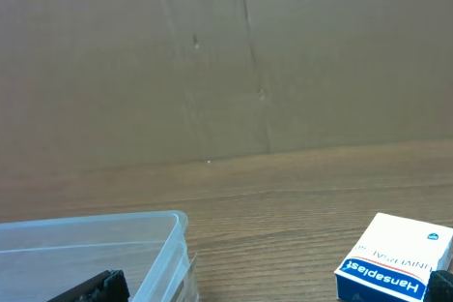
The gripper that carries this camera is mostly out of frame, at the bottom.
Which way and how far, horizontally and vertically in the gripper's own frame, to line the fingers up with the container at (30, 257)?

Left: 0.265 meters, down: 0.154 meters.

